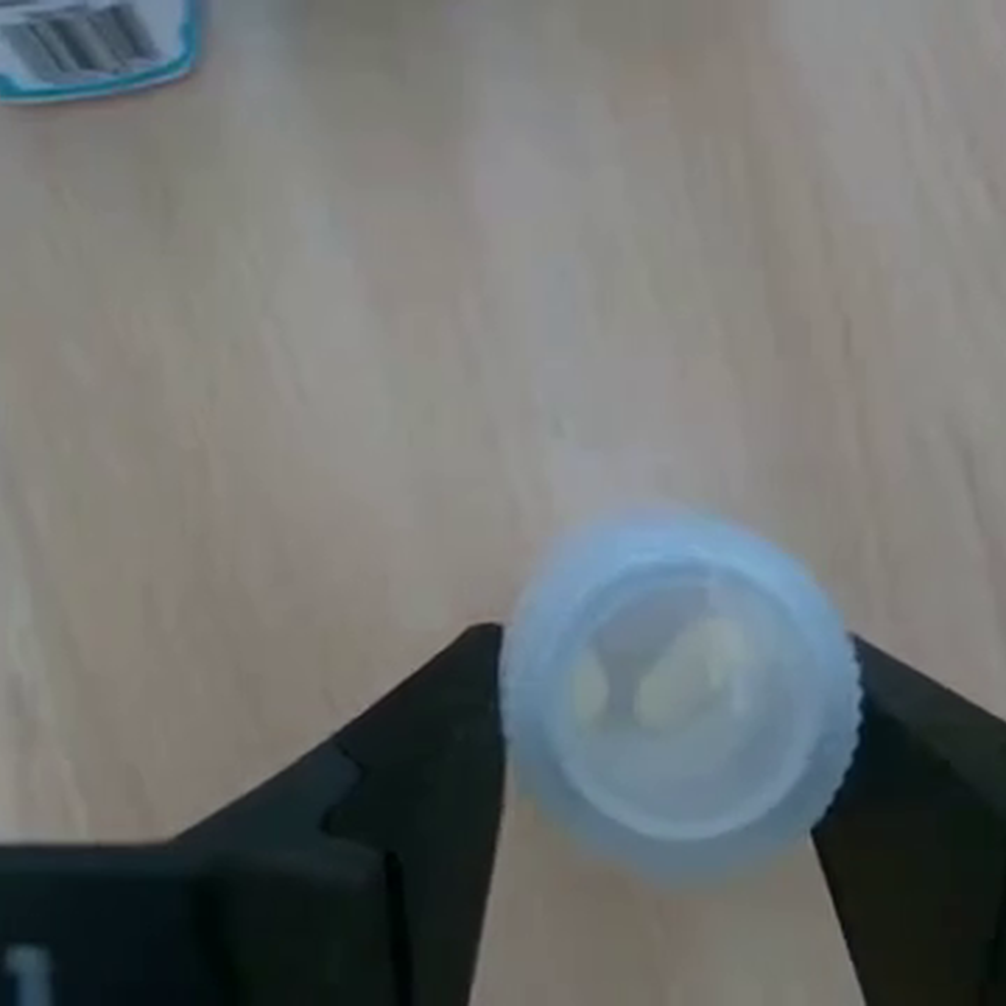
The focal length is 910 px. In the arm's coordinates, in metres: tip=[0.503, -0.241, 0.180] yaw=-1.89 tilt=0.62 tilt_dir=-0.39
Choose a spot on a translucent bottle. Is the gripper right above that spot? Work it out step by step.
Translucent bottle: pixel (680, 697)
Going straight down, the gripper lands at: (644, 661)
Gap right in the picture ≈ -0.002 m
Gap up in the picture ≈ -0.006 m
Picture right, in the arm's axes = (cos(yaw), sin(yaw)) = (cos(-1.89), sin(-1.89)) = (-0.314, -0.949)
Picture up, in the arm's axes = (-sin(yaw), cos(yaw)) = (0.949, -0.314)
Move = gap right * picture right + gap up * picture up = -0.002 * (-0.314, -0.949) + (-0.006) * (0.949, -0.314) = (-0.005, 0.004) m
New position = tip + move = (0.503, -0.241) + (-0.005, 0.004) = (0.498, -0.237) m
Length of the move = sqrt((-0.005)^2 + 0.004^2) = 0.006 m
Lined up (within 0.02 m)? 0.006 < 0.02, so yes
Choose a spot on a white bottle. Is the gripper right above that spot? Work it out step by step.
White bottle: pixel (68, 43)
Going straight down, the gripper lands at: (644, 661)
Gap right in the picture ≈ -0.088 m
Gap up in the picture ≈ 0.096 m
Picture right, in the arm's axes = (cos(yaw), sin(yaw)) = (cos(-1.89), sin(-1.89)) = (-0.314, -0.949)
Picture up, in the arm's axes = (-sin(yaw), cos(yaw)) = (0.949, -0.314)
Move = gap right * picture right + gap up * picture up = -0.088 * (-0.314, -0.949) + 0.096 * (0.949, -0.314) = (0.119, 0.053) m
New position = tip + move = (0.503, -0.241) + (0.119, 0.053) = (0.622, -0.188) m
Length of the move = sqrt(0.119^2 + 0.053^2) = 0.130 m
Lined up (within 0.02 m)? 0.130 >= 0.02, so no
